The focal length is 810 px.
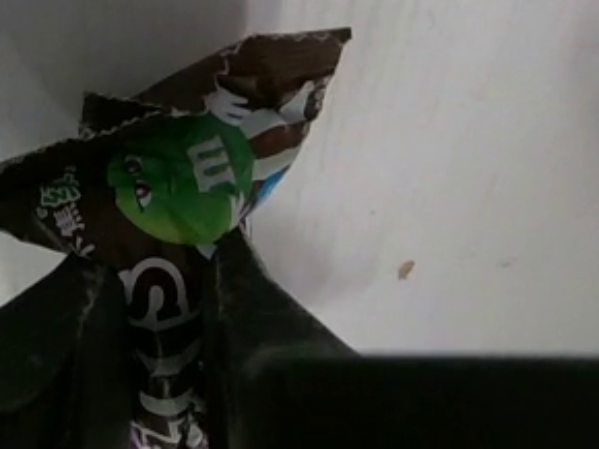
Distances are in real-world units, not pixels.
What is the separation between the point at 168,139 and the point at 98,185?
12 mm

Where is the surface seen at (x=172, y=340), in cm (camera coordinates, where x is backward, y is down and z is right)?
(-12.1, 1.7, -1.9)

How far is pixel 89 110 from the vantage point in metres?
0.12

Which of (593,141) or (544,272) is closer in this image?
(593,141)

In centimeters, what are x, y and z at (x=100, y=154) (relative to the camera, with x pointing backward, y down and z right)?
(-11.5, -1.0, -2.9)

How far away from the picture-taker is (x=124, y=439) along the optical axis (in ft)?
0.37

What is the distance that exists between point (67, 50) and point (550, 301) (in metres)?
0.16

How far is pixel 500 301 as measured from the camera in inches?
8.90

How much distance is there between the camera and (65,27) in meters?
0.12

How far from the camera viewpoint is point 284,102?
0.402ft

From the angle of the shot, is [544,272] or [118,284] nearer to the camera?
[118,284]

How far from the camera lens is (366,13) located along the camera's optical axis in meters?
0.14

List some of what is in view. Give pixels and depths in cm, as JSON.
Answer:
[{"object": "purple-and-brown candy packet", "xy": [174, 234], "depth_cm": 11.6}]

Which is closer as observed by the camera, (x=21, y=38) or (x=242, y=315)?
(x=242, y=315)

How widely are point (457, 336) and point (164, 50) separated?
137 mm

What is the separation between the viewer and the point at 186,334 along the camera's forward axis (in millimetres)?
121

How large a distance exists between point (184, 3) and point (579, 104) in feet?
0.30

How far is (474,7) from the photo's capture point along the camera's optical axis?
0.473ft
